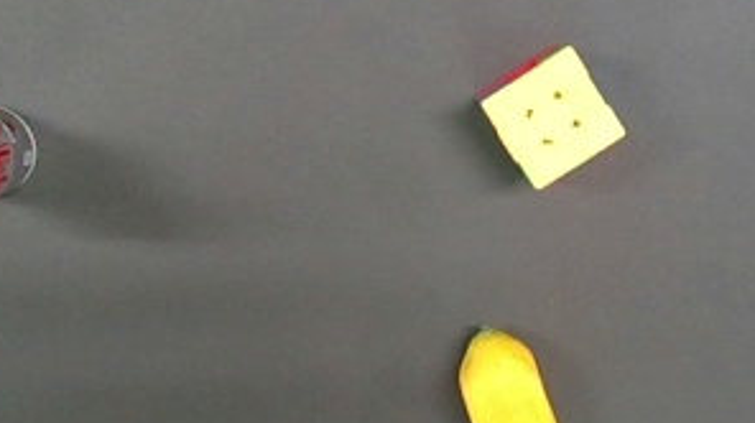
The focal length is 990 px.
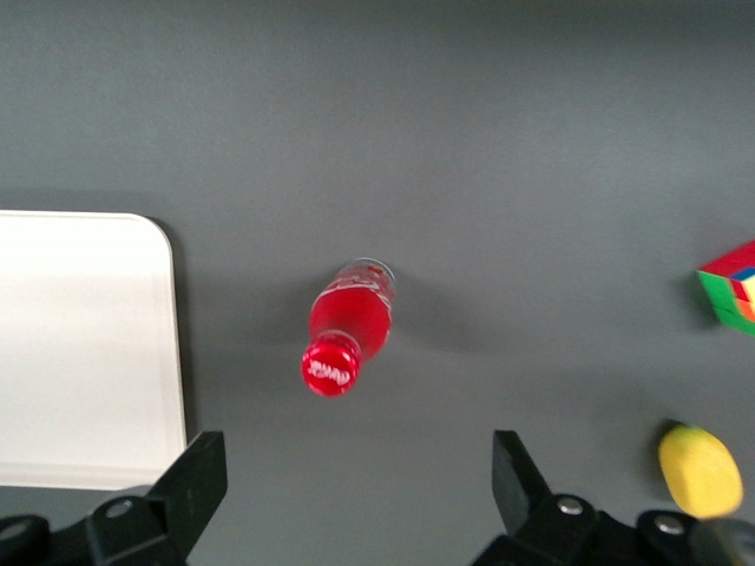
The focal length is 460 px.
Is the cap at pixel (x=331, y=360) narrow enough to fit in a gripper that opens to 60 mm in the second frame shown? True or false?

True

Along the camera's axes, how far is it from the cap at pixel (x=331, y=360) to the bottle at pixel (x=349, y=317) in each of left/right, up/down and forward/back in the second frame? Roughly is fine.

Right by 6 mm / up by 19 mm / forward by 34 mm

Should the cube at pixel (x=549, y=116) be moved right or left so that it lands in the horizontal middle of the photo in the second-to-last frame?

Left

